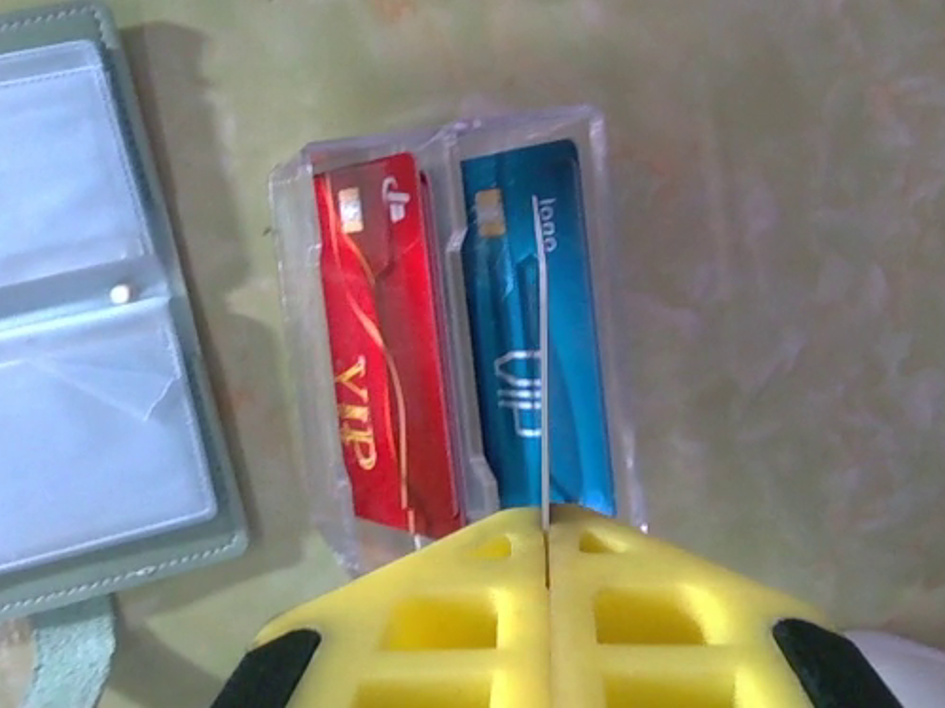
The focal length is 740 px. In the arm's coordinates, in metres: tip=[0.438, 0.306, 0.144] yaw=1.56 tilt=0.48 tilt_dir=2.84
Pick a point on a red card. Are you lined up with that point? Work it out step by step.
Red card: at (381, 311)
Spot straight below the gripper: (495, 425)
Offset right in the picture ≈ -0.025 m
Offset up in the picture ≈ 0.026 m
Picture right, in the arm's axes = (cos(yaw), sin(yaw)) = (cos(1.56), sin(1.56)) = (0.011, 1.000)
Picture up, in the arm's axes = (-sin(yaw), cos(yaw)) = (-1.000, 0.011)
Move = offset right × picture right + offset up × picture up = -0.025 × (0.011, 1.000) + 0.026 × (-1.000, 0.011) = (-0.026, -0.025) m
Target = tip + move = (0.438, 0.306) + (-0.026, -0.025) = (0.412, 0.281) m
Length of the move = √((-0.026)² + (-0.025)²) = 0.036 m
Lined up (within 0.02 m)? 0.036 ≥ 0.02, so no
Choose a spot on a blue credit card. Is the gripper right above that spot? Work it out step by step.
Blue credit card: at (516, 182)
Spot straight below the gripper: (495, 425)
Offset right in the picture ≈ 0.005 m
Offset up in the picture ≈ 0.054 m
Picture right, in the arm's axes = (cos(yaw), sin(yaw)) = (cos(1.56), sin(1.56)) = (0.011, 1.000)
Picture up, in the arm's axes = (-sin(yaw), cos(yaw)) = (-1.000, 0.011)
Move = offset right × picture right + offset up × picture up = 0.005 × (0.011, 1.000) + 0.054 × (-1.000, 0.011) = (-0.054, 0.006) m
Target = tip + move = (0.438, 0.306) + (-0.054, 0.006) = (0.384, 0.312) m
Length of the move = √((-0.054)² + 0.006²) = 0.054 m
Lined up (within 0.02 m)? 0.054 ≥ 0.02, so no
